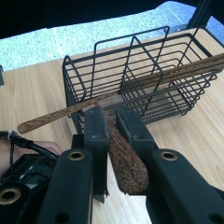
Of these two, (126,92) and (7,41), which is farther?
(7,41)

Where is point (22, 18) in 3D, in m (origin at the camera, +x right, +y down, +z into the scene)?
(-0.504, -0.526, 1.084)

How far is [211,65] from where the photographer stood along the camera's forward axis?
279 mm

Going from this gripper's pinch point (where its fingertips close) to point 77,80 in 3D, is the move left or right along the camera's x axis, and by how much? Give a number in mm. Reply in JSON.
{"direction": "left", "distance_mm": 67}

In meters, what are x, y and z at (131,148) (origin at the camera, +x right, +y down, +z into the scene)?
(0.007, 0.015, 0.082)

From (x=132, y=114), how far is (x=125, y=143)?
28mm

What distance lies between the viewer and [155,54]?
483 mm

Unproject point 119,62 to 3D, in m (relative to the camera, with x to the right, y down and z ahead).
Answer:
(0.016, -0.109, 0.456)

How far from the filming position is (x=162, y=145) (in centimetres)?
35.5

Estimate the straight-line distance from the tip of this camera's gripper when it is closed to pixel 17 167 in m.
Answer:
0.137

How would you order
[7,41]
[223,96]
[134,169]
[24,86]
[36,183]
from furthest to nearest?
[7,41] → [223,96] → [24,86] → [36,183] → [134,169]

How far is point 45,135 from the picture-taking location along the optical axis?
0.342 meters

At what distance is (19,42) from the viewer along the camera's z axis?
52.76 inches

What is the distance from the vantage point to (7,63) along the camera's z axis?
123.2 cm

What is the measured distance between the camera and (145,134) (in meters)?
0.085

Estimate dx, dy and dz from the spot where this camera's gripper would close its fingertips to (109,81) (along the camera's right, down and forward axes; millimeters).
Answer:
(-3, -69, 307)

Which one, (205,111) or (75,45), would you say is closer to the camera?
(205,111)

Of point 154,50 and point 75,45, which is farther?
point 75,45

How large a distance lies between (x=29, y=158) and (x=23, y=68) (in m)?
0.277

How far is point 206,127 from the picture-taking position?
385 millimetres

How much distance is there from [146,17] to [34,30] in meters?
0.891

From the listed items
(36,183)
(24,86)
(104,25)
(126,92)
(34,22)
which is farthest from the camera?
(104,25)

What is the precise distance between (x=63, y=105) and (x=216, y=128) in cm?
28.1

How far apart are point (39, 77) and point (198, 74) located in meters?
0.294

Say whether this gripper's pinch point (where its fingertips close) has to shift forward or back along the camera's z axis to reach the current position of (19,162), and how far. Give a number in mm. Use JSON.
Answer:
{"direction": "forward", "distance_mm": 93}

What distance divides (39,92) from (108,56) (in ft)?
0.586

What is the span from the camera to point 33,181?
17.4cm
